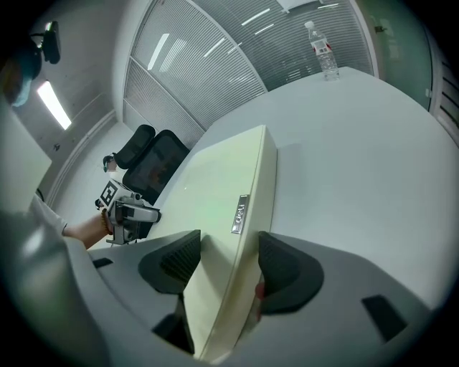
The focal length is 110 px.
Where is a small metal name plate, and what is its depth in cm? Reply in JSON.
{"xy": [241, 214], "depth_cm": 9.7}
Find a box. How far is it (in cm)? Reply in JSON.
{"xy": [215, 208], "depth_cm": 11.1}
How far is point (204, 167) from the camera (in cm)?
15.5
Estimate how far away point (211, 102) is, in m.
0.99
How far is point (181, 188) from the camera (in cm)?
15.9
